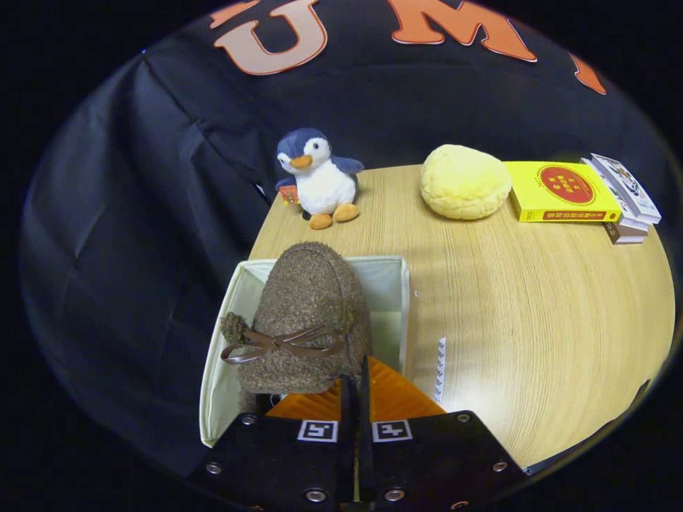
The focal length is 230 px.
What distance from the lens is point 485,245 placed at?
35.4 cm

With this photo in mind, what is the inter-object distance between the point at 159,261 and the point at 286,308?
2.606ft

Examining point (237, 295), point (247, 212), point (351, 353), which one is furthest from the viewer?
point (247, 212)

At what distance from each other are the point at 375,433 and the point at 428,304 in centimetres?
31.0

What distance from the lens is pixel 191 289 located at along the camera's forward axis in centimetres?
77.1

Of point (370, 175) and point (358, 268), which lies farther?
point (370, 175)

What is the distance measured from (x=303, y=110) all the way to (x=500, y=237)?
636 mm

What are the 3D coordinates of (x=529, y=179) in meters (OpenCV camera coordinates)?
(0.391, -0.193, 0.349)

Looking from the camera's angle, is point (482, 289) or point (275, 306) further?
point (482, 289)

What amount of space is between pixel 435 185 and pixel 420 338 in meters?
0.286

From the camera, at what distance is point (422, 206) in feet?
1.489

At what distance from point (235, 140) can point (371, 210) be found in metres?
0.639

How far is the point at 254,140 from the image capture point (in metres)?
0.735

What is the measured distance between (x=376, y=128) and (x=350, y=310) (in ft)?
1.988

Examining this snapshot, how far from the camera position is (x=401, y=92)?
423 mm

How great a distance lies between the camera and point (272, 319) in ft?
0.465

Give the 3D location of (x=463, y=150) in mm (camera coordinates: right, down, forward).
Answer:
(226, -234, 358)

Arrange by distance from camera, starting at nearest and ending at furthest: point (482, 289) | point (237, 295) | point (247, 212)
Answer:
1. point (237, 295)
2. point (482, 289)
3. point (247, 212)

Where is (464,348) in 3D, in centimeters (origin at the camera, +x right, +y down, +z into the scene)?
(17.5, 15.2, 27.7)

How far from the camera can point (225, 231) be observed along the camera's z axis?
86.6cm

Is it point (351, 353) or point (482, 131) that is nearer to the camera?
point (351, 353)

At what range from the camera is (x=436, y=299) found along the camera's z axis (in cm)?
33.9

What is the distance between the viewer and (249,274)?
0.282 metres
